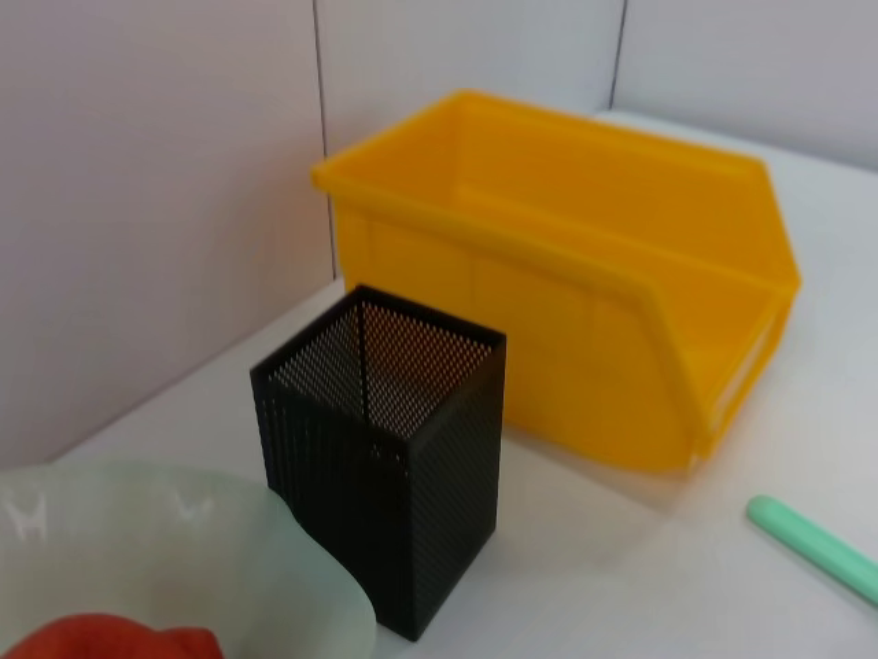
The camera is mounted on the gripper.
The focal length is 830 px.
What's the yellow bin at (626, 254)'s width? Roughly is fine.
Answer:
Around 24 cm across.
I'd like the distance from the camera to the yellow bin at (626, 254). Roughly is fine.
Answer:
48 cm, roughly.
